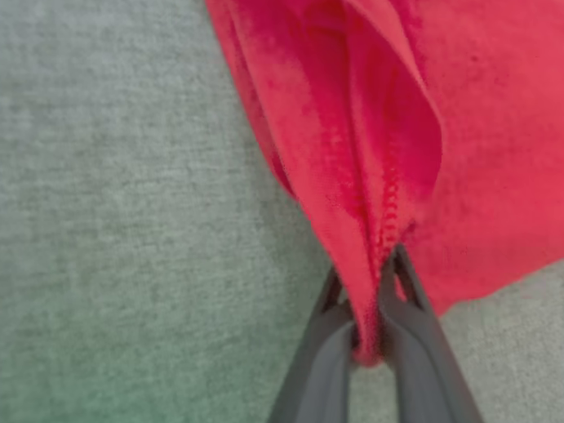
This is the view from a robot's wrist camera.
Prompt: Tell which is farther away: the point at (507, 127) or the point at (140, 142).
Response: The point at (507, 127).

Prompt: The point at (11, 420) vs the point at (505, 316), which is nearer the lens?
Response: The point at (11, 420) is the nearer one.

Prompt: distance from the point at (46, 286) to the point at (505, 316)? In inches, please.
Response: approx 4.6 inches

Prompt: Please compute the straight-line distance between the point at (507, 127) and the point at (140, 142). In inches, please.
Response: Just about 4.1 inches.

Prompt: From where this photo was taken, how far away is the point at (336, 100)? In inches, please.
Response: Estimated at 3.8 inches.

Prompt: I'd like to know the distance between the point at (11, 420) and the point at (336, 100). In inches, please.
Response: That's roughly 3.5 inches.

